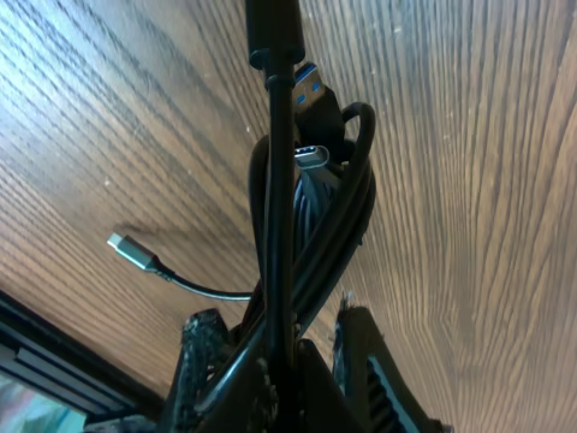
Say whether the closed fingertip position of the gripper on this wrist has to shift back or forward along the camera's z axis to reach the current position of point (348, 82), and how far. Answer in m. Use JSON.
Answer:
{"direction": "forward", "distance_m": 0.083}

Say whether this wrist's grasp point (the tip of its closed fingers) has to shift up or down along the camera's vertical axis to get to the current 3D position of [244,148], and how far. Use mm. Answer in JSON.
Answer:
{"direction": "up", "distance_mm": 68}

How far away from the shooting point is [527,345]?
373 millimetres

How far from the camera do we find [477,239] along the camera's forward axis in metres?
0.261

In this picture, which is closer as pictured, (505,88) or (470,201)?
(505,88)

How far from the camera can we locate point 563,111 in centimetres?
19.6

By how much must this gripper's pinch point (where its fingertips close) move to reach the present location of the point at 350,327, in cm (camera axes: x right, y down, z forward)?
(2.0, 0.0, 2.5)

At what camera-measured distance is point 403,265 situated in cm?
27.4

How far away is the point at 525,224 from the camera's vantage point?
253 mm

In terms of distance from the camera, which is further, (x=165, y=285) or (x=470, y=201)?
(x=165, y=285)

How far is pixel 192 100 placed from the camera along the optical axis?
18.0cm

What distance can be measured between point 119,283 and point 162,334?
7.2 centimetres

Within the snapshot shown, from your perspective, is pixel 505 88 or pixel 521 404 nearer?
pixel 505 88

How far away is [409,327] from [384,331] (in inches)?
0.86

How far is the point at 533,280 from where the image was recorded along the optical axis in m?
0.297

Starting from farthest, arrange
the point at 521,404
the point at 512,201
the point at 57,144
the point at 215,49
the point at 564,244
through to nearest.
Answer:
the point at 521,404 > the point at 564,244 > the point at 512,201 > the point at 57,144 > the point at 215,49

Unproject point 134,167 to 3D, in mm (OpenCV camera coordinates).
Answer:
(-81, -25, 204)

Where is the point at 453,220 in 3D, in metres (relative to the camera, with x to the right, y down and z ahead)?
(0.104, 0.003, 0.246)

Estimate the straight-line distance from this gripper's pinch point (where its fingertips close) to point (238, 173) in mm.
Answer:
131

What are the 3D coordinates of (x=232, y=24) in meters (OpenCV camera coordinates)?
(-0.023, -0.078, 0.159)

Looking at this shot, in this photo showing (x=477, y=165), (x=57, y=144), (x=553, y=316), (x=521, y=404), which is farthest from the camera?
(x=521, y=404)

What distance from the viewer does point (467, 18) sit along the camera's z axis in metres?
0.162

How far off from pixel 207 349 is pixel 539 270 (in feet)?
0.838

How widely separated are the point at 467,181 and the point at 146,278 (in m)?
0.214

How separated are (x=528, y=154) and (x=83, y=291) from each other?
11.63 inches

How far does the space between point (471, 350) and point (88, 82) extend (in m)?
0.383

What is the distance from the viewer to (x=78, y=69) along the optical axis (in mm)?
167
